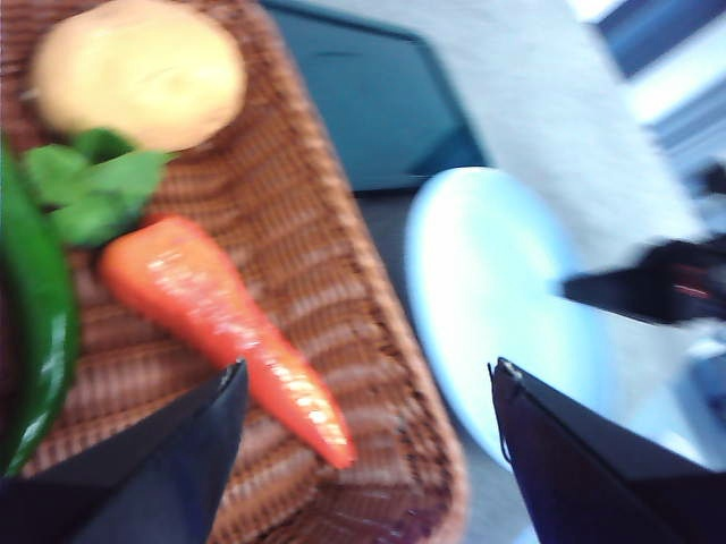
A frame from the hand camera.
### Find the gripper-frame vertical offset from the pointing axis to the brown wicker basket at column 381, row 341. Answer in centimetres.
5 centimetres down

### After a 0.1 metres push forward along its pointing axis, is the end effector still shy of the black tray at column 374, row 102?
Yes

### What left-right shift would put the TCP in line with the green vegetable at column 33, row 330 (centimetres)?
12 centimetres to the left

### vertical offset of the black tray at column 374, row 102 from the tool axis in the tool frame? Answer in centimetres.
5 centimetres up

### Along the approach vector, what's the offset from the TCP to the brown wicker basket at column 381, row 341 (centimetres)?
About 12 centimetres

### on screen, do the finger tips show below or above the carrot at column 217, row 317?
Below

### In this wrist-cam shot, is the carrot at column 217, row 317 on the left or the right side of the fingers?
Left

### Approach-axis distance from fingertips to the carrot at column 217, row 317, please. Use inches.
About 4 inches

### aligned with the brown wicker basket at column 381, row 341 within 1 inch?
No

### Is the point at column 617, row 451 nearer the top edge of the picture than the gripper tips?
No

